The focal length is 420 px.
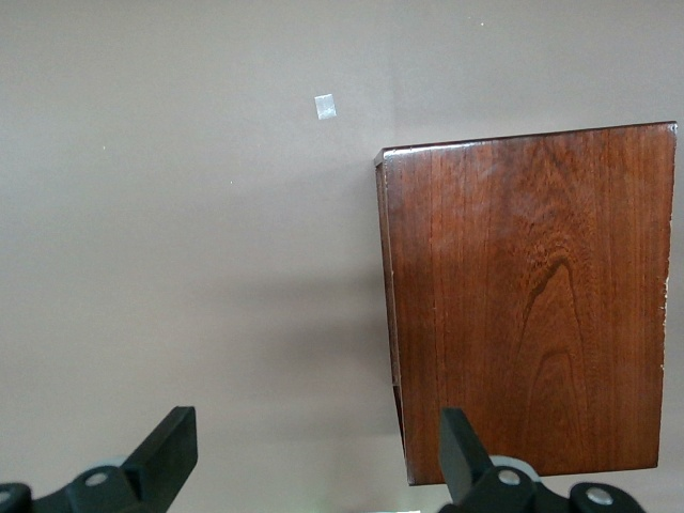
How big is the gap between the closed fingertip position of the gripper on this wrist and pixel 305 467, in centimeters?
56.9

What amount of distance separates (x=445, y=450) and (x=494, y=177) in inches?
11.21

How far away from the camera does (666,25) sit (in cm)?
52.8

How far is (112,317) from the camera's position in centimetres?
62.1

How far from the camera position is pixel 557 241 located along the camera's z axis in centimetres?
37.9

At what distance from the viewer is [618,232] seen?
1.237ft

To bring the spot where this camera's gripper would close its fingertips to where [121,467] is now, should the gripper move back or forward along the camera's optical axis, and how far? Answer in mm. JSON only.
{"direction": "back", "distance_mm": 44}

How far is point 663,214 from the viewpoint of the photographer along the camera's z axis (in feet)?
1.224

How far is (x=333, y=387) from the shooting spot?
0.634 meters

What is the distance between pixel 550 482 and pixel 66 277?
81.6 centimetres

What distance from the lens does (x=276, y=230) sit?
591mm

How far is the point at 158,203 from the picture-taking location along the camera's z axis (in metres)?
0.587

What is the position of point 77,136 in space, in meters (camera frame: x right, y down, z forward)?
(-0.372, -0.174, 0.571)

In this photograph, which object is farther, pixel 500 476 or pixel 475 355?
pixel 475 355

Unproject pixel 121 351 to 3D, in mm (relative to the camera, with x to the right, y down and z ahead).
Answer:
(-343, 138, 630)

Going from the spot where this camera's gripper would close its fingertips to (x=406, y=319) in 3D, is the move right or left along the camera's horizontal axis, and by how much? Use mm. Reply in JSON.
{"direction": "right", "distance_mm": 69}

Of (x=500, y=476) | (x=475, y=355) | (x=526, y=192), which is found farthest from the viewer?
(x=475, y=355)

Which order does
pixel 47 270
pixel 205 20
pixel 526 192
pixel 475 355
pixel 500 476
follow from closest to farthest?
pixel 500 476 < pixel 526 192 < pixel 475 355 < pixel 205 20 < pixel 47 270

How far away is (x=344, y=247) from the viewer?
59.4 centimetres

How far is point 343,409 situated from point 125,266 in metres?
0.391

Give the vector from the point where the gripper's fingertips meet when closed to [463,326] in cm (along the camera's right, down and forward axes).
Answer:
(12.3, 0.0, 23.2)

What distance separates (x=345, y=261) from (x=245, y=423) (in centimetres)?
30.5

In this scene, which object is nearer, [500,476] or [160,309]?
[500,476]

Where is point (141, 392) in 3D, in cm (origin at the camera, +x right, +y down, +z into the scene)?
(-31.8, 20.6, 64.3)

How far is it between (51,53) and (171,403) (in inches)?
20.60

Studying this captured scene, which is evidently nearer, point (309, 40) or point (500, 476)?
point (500, 476)

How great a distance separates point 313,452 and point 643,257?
1.730 ft
